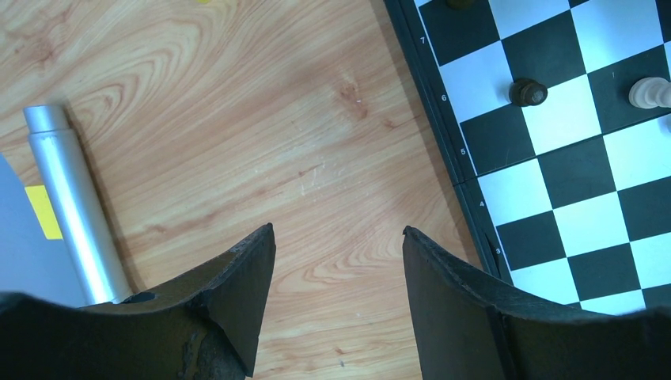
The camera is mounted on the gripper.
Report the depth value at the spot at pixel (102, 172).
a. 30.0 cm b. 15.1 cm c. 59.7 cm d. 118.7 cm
a
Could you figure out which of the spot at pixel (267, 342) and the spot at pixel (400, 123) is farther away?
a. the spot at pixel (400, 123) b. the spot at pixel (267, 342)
b
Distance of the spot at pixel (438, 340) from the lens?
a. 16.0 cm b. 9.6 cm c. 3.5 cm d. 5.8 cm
b
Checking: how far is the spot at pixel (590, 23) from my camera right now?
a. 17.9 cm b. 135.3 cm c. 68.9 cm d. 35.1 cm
a
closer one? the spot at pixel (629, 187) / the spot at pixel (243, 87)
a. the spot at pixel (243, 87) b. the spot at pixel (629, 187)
b
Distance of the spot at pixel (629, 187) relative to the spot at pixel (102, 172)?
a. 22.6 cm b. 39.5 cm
b
